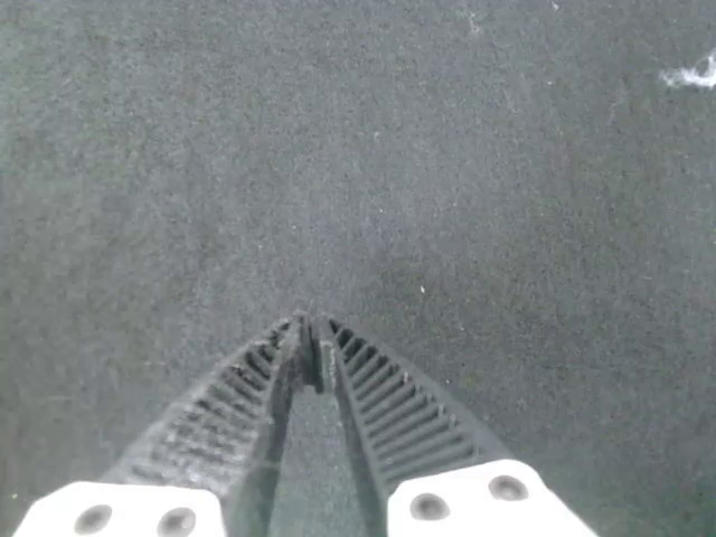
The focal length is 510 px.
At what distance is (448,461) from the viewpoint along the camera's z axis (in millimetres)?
84

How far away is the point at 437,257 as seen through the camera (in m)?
0.155

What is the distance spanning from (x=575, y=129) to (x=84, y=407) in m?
0.171

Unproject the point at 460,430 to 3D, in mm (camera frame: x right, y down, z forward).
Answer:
(19, 29, 88)

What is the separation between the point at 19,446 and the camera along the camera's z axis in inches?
5.78

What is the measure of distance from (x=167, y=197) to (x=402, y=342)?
8.4cm

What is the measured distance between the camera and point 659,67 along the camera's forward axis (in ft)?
0.535

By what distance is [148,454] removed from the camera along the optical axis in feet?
0.275

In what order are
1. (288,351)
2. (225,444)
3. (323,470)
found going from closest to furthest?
(225,444), (288,351), (323,470)

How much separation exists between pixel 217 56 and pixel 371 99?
5.0 cm

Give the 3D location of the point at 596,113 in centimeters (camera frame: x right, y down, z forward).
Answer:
(7.7, -4.6, 16.1)

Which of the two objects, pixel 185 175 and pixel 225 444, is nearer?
pixel 225 444

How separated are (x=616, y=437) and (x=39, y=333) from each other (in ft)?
0.567

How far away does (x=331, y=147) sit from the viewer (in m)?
0.158

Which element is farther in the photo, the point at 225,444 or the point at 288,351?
the point at 288,351

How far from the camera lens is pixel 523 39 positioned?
6.42 inches

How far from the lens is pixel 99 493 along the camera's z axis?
0.075m

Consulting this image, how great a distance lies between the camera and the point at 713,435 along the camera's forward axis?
0.151 meters

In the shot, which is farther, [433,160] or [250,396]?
[433,160]

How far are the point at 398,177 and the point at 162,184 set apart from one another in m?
0.072

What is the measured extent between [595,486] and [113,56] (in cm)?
19.6

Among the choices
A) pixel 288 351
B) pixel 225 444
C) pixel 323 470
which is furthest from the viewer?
pixel 323 470

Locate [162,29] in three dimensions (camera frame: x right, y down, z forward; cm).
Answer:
(-6.0, -7.3, 16.1)
